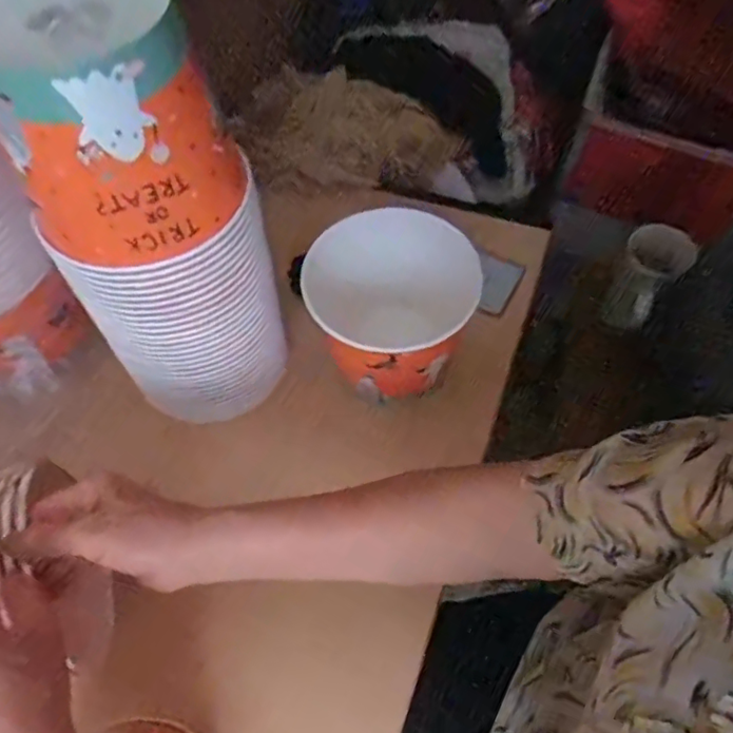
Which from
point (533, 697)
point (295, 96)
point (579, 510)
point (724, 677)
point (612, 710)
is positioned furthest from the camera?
point (295, 96)

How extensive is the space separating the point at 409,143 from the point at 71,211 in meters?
0.49

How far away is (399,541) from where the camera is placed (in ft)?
1.34

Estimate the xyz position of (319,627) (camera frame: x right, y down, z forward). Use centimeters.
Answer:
(-4.3, 24.0, 53.6)

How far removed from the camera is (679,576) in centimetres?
29.6

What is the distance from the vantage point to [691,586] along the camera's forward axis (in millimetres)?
288

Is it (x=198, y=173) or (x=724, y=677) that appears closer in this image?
(x=724, y=677)

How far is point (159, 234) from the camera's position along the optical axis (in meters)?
0.42

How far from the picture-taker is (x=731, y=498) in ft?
0.92

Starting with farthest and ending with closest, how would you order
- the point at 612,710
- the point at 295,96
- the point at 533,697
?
the point at 295,96 → the point at 533,697 → the point at 612,710

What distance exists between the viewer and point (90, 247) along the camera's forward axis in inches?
16.54

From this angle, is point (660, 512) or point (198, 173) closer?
point (660, 512)

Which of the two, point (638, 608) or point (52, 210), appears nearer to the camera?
point (638, 608)

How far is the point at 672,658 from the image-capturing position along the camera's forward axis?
11.13 inches

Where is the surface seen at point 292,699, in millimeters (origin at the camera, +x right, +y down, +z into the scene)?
(-64, 293, 506)

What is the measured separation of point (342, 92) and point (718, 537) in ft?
2.15

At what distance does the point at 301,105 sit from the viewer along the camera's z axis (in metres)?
0.76

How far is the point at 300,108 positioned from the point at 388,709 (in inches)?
26.56

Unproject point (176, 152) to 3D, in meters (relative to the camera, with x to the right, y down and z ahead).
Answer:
(-0.119, -0.133, 0.395)

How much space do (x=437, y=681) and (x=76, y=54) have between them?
543mm

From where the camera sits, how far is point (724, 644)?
0.26 meters

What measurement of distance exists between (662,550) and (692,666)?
0.213 feet
